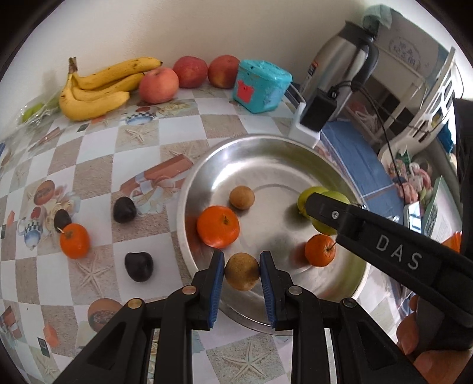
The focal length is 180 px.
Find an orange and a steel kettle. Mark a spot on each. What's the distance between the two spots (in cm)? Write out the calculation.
Orange: pixel (217, 224), depth ≈ 15.5 cm
Steel kettle: pixel (337, 67), depth ≈ 26.6 cm
Offset in the image plane ≈ 40.2 cm
Depth offset = 26.6 - 15.5 = 11.1 cm
Straight-line distance = √(offset in the image plane² + depth offset²) = √(40.2² + 11.1²) = 41.7 cm
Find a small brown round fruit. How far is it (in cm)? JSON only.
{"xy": [242, 268], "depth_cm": 11.4}
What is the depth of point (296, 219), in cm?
21.6
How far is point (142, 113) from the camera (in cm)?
23.9
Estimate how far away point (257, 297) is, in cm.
16.2
